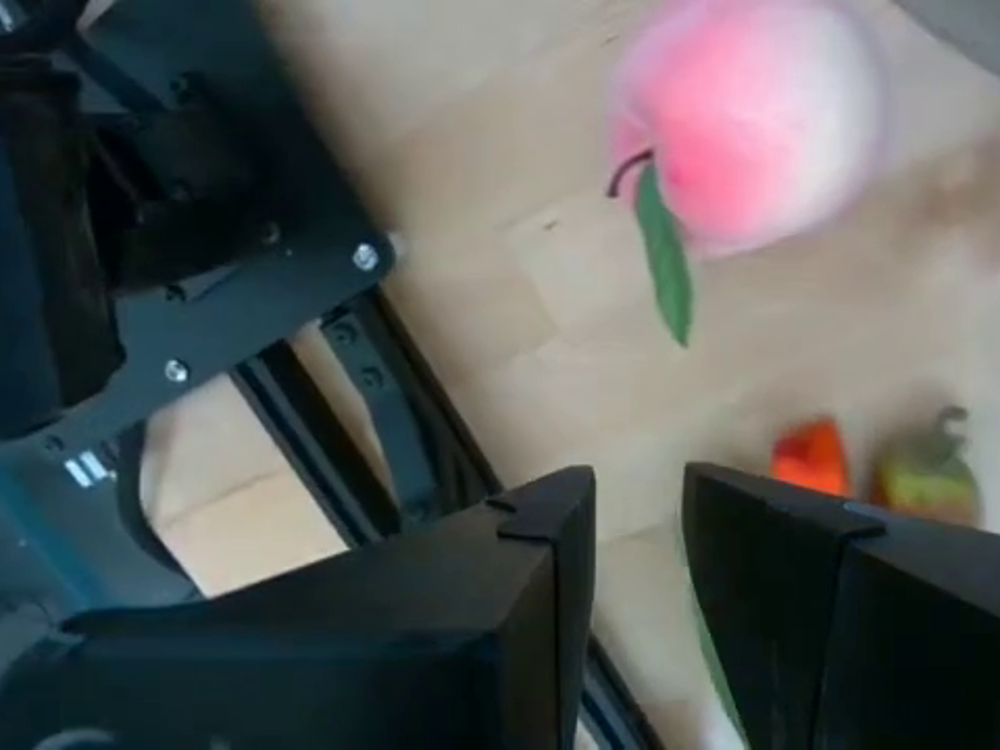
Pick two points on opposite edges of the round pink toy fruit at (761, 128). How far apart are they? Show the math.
Actual span ≈ 8.8 cm
Edge pixels: (613, 128), (880, 128)
Span in the image = 880 - 613 = 267 px
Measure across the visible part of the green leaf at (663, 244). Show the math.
Actual span ≈ 6.8 cm
Edge pixels: (645, 169), (687, 343)
Span in the image = √((687 - 645)² + (343 - 169)²) = 179 px
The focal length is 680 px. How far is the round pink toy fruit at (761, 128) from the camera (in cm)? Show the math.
Distance from the camera = focal length · actual span / span in the image = 680 · 8.8 / 267 = 22.4 cm
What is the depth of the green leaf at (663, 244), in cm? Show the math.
Distance from the camera = focal length · actual span / span in the image = 680 · 6.8 / 179 = 25.8 cm
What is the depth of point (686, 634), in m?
0.316
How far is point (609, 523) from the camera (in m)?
0.304
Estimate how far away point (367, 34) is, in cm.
25.2
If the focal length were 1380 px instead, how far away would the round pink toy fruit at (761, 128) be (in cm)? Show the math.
Distance from the camera = focal length · actual span / span in the image = 1380 · 8.8 / 267 = 45.5 cm
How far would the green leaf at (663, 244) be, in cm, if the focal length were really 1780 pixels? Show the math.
Distance from the camera = focal length · actual span / span in the image = 1780 · 6.8 / 179 = 67.6 cm
